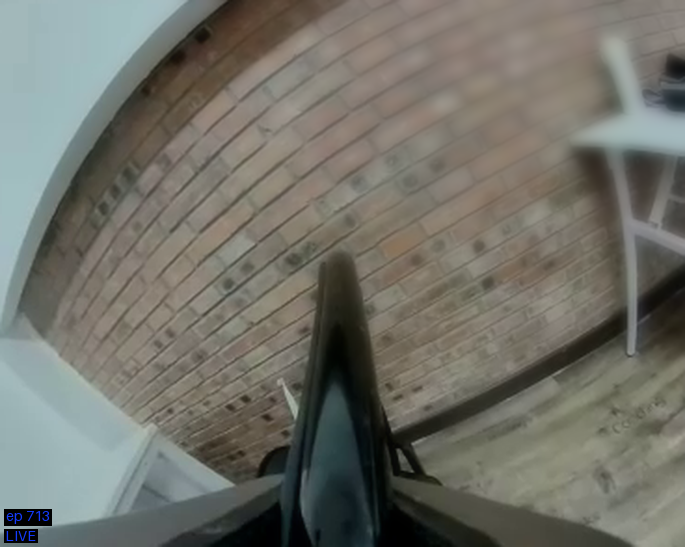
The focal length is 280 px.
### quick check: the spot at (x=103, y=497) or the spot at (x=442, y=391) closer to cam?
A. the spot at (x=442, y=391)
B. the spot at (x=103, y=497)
B.

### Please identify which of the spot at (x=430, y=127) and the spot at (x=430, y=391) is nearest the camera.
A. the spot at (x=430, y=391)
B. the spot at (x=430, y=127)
B.

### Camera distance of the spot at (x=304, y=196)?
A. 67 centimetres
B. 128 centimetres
A.

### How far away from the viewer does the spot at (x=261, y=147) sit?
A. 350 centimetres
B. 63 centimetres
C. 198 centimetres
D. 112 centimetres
B.

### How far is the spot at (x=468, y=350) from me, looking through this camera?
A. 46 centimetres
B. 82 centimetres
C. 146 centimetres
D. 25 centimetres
B.

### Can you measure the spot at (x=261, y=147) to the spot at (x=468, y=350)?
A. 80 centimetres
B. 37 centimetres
A.

